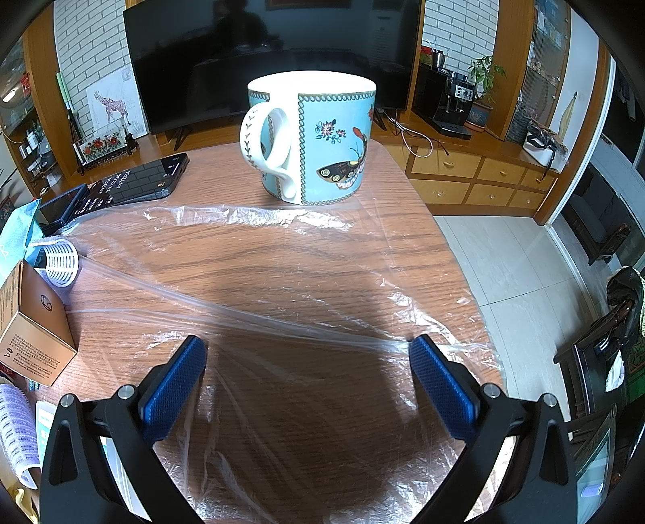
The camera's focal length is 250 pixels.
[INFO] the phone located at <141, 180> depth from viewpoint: 190 millimetres
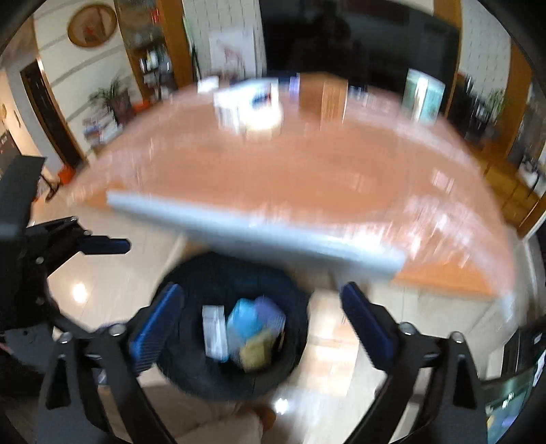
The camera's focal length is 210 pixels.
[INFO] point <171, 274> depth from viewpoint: 315 millimetres
